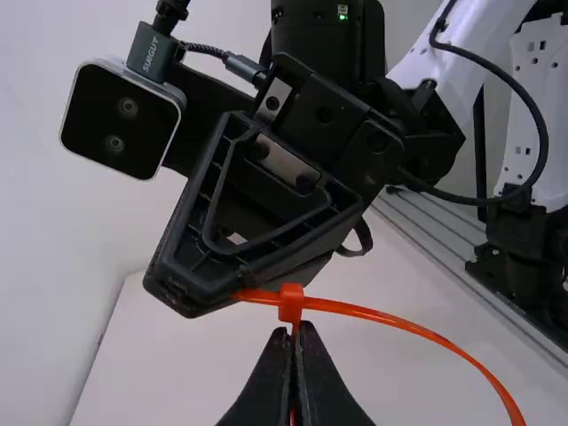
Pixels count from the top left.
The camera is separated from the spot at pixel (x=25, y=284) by 574 millimeters.
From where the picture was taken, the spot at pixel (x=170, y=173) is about 852 millimeters away.
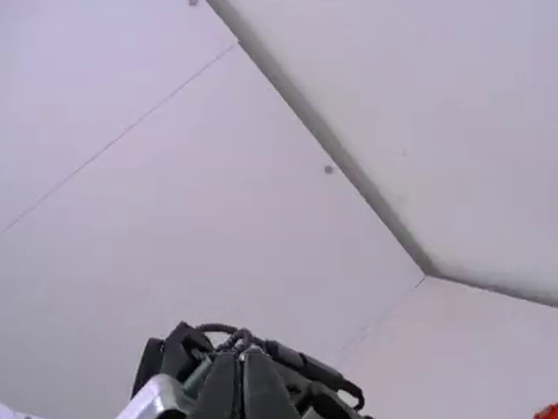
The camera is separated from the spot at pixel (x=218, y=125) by 864 millimeters.
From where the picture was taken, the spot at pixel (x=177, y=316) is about 843 millimeters away.
